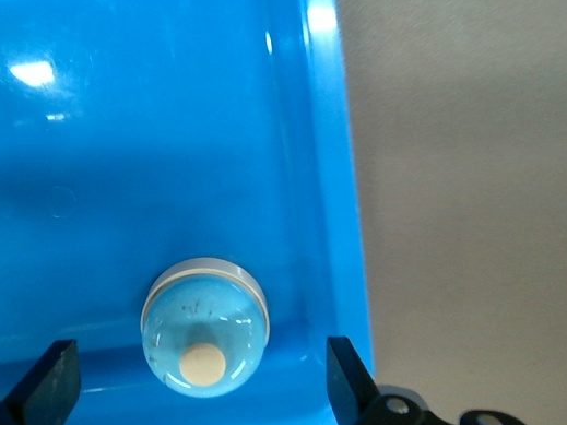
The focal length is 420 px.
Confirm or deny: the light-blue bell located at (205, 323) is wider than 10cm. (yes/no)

no

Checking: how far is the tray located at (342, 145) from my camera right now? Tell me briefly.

17.2cm from the camera.

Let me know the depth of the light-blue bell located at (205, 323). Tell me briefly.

Looks like 18.3cm.

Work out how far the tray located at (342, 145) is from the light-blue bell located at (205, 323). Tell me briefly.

Around 9.5cm.

